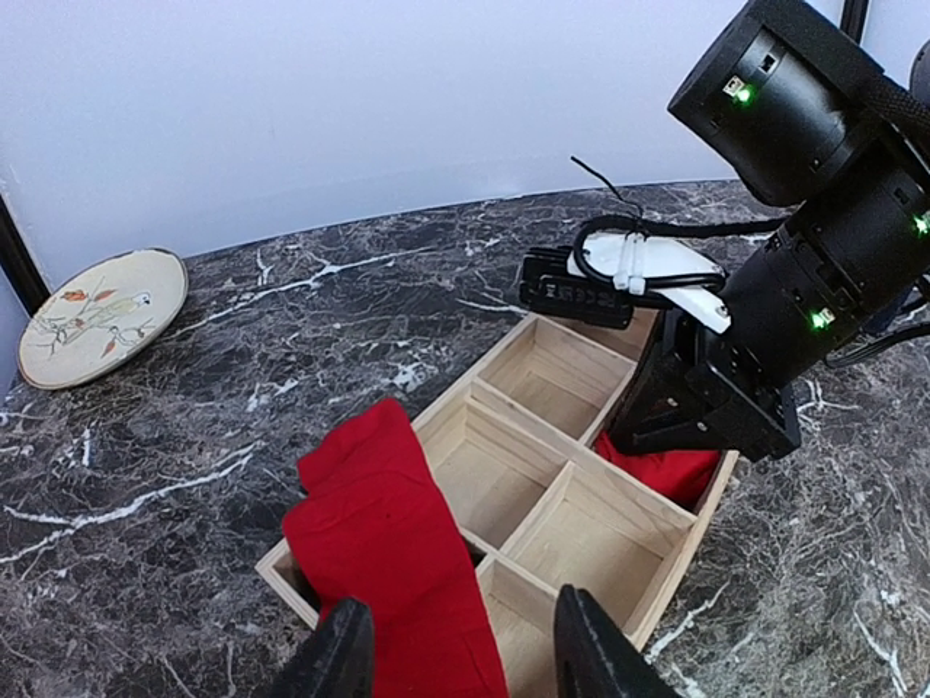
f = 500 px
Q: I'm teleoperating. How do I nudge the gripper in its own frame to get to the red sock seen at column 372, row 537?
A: left 3.9 cm, down 8.0 cm, forward 10.0 cm
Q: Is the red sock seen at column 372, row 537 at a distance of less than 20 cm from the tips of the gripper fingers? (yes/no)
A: yes
